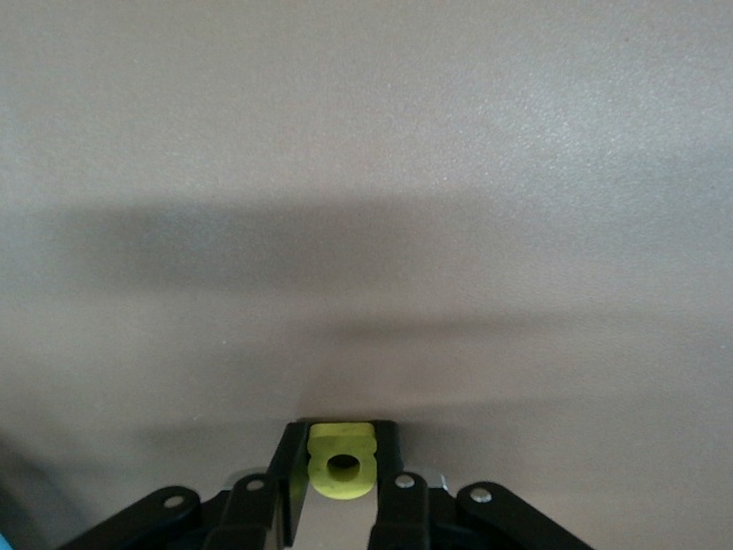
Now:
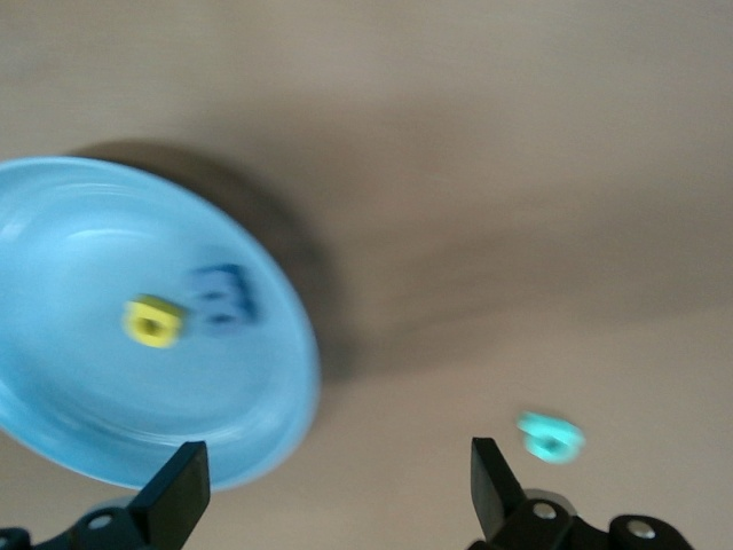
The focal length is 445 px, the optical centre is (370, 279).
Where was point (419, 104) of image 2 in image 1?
[241, 444]
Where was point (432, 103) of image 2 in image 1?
[255, 446]
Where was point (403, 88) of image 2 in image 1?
[225, 425]
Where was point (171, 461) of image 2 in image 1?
on the gripper
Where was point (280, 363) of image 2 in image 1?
out of view
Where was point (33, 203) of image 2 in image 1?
out of view
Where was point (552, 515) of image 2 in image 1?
on the gripper
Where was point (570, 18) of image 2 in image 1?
[409, 403]
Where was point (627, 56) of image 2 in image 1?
[466, 451]
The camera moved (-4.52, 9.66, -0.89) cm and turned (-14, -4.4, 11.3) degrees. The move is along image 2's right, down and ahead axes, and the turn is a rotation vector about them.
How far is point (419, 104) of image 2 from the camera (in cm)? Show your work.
Same point in image 1: (241, 444)
Lens distortion: small
Without the rotation = (241, 444) rotated by (14, 4.4, -11.3) degrees = (306, 344)
Shift in y = 344 − 104 = 240 px
Pixels from centre = 344 − 279 = 65 px
Depth = (focal length × move down − pixels from centre × move ahead) ÷ shift = (445 × 9.66 − 65 × (-0.89)) ÷ 240 = (4298.7 − (-57.85)) ÷ 240 = 4356.55 ÷ 240 = 18.2 cm
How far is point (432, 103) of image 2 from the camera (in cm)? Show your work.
Same point in image 1: (255, 446)
Lens distortion: small
Without the rotation = (255, 446) rotated by (14, 4.4, -11.3) degrees = (319, 344)
Shift in y = 344 − 103 = 241 px
Pixels from centre = 344 − 279 = 65 px
Depth = (focal length × move down − pixels from centre × move ahead) ÷ shift = (445 × 9.66 − 65 × (-0.89)) ÷ 241 = (4298.7 − (-57.85)) ÷ 241 = 4356.55 ÷ 241 = 18.1 cm
